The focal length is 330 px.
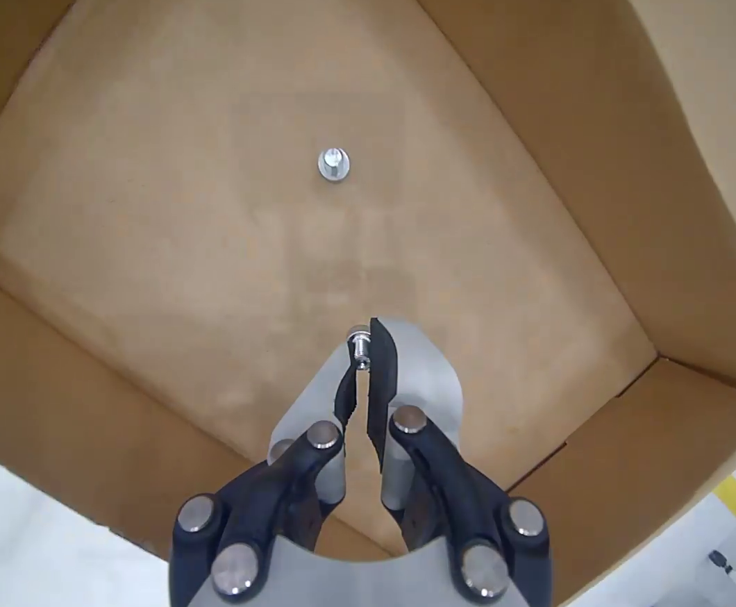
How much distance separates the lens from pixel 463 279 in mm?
167

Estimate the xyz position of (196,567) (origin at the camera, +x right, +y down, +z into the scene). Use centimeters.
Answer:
(-3.2, 4.9, 5.9)

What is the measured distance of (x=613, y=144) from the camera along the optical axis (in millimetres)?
114

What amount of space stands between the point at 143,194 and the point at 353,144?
0.292ft

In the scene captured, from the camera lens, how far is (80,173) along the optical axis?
13.7 centimetres

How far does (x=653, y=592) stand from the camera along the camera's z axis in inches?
50.45

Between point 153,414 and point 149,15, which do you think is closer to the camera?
point 149,15

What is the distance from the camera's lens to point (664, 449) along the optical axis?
14.9cm

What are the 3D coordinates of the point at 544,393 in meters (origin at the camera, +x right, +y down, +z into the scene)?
(0.101, 0.054, 0.188)

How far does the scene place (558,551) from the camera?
15.2 centimetres

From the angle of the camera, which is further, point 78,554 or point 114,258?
point 78,554

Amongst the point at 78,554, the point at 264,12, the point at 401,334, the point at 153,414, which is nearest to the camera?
the point at 401,334

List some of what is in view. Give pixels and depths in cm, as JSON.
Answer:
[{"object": "small bolt", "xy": [359, 343], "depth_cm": 12.2}]

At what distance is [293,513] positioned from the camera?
0.234ft

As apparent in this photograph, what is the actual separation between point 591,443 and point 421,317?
0.397 ft

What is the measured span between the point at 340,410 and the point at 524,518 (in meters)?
0.05

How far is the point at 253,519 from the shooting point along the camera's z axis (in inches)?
2.48

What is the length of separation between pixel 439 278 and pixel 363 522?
14.7 centimetres
